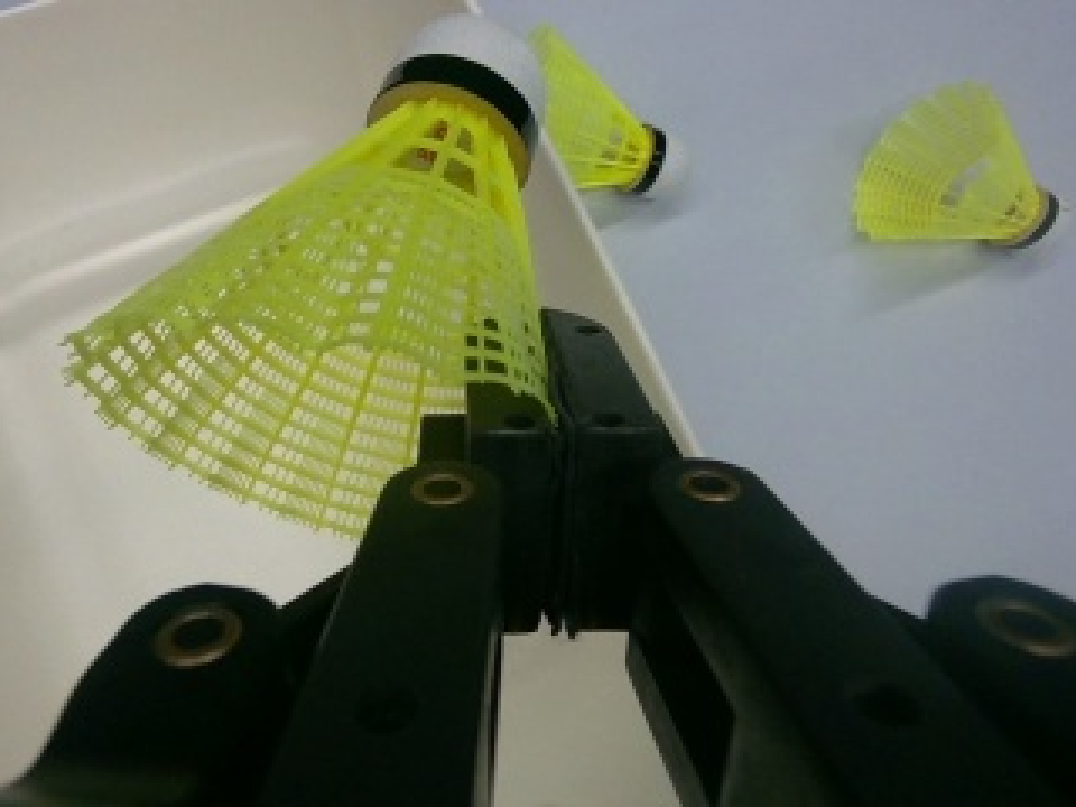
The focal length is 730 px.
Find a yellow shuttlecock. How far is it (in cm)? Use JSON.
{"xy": [949, 186], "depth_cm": 30.2}
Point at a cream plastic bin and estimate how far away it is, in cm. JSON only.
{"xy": [11, 156], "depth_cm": 25.0}
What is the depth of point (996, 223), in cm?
29.4
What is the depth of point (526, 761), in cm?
25.3
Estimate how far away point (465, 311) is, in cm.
9.8
